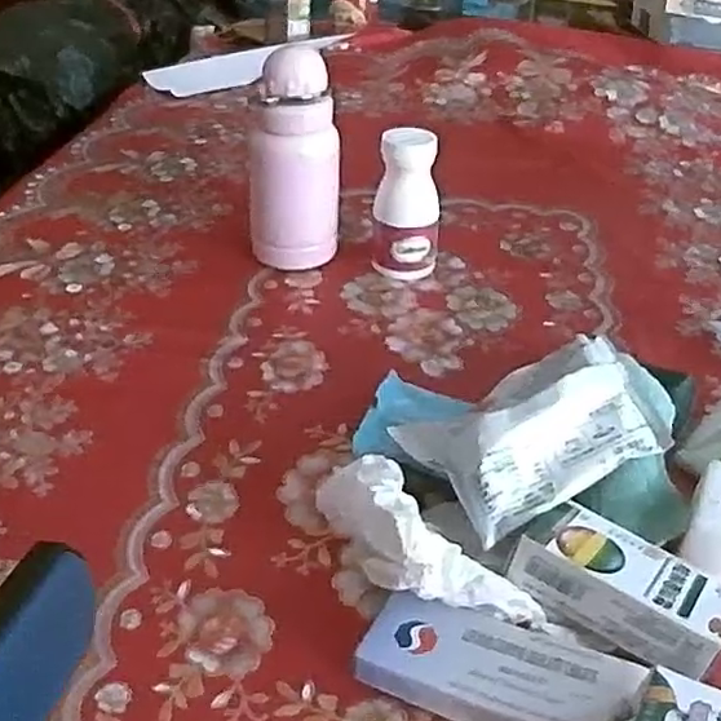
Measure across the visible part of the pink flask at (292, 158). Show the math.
Physical size ≈ 6.4 cm
Opposite edges: (250, 158), (339, 158)
Apparent size = 339 − 250 = 89 px
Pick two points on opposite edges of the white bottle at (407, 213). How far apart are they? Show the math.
Physical size ≈ 11.3 cm
Opposite edges: (407, 127), (407, 281)
Apparent size = 281 − 127 = 154 px
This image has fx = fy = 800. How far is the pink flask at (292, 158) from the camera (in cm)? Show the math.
Depth = focal length × physical size / apparent size = 800 × 6.4 / 89 = 57.5 cm
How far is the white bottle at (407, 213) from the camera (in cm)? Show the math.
Depth = focal length × physical size / apparent size = 800 × 11.3 / 154 = 58.7 cm
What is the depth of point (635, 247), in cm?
67.0
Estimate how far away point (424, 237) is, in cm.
57.8
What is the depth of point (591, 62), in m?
0.960
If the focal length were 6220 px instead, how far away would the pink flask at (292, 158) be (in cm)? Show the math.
Depth = focal length × physical size / apparent size = 6220 × 6.4 / 89 = 447.3 cm
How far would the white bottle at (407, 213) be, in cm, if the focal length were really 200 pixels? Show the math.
Depth = focal length × physical size / apparent size = 200 × 11.3 / 154 = 14.7 cm
